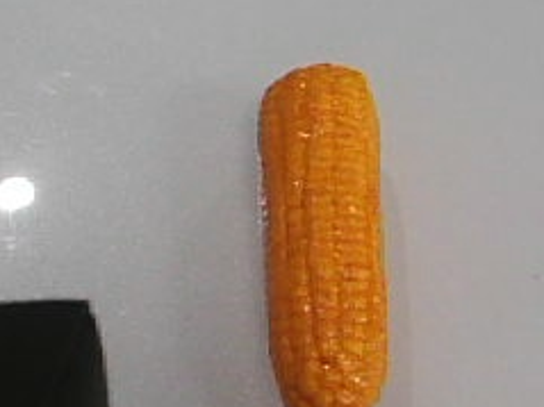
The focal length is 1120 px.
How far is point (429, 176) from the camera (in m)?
0.429
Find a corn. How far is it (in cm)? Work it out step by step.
Location: (319, 117)
Edges: (267, 261), (383, 256)
Size in the image = sqrt((383 - 267)^2 + (261 - 256)^2) = 116 px
Physical size ≈ 3.8 cm
Distance from the camera = focal length * physical size / size in the image = 1120 * 3.8 / 116 = 36.7 cm
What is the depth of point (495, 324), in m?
0.395
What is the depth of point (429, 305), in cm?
39.7
